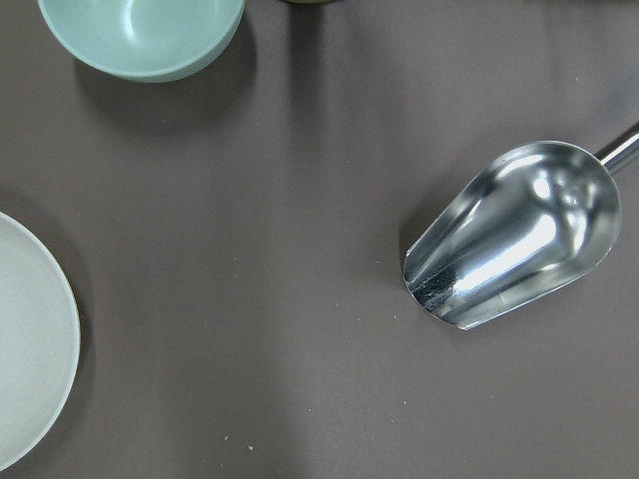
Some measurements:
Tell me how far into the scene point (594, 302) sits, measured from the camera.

About 14 inches

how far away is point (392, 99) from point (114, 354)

About 11 inches

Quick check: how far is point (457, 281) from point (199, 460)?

About 9 inches

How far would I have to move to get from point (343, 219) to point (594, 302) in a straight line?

About 8 inches

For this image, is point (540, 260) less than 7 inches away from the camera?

Nope

